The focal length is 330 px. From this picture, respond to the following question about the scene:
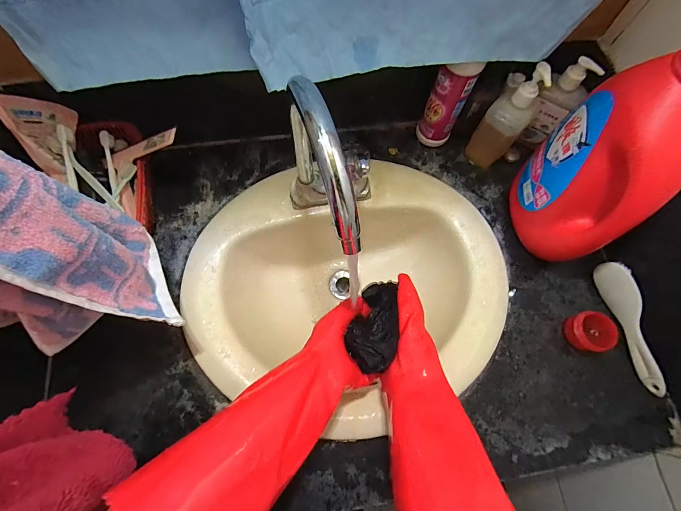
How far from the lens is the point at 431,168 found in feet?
1.970

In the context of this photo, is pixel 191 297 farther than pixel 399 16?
Yes

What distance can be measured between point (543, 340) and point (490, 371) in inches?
4.02

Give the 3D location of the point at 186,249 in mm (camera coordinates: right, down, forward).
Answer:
(-248, -10, 524)

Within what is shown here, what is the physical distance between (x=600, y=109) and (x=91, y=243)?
1.835 ft

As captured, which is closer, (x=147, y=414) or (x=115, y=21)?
(x=115, y=21)

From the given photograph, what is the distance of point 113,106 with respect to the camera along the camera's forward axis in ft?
1.622

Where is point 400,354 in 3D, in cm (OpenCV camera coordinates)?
(7.2, 11.9, 39.2)

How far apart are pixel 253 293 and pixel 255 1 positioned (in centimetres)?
40.4

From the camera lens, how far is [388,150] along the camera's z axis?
1.996ft

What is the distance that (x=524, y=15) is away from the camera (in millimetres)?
401

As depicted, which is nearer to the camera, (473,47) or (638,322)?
(473,47)

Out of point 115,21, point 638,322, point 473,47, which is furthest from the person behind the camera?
point 638,322

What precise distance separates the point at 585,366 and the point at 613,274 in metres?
0.148

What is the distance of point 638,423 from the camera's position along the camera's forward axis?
47.2cm

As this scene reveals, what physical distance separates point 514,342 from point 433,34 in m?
0.446

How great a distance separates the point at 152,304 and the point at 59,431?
134 mm

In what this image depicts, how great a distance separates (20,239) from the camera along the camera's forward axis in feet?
0.702

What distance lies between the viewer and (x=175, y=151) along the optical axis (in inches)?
22.82

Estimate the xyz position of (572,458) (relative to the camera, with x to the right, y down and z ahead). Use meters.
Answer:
(0.321, 0.281, 0.451)

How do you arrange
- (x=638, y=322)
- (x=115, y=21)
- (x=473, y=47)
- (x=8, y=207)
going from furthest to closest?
(x=638, y=322)
(x=473, y=47)
(x=115, y=21)
(x=8, y=207)

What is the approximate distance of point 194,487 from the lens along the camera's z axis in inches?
9.92

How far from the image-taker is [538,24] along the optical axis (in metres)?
0.407
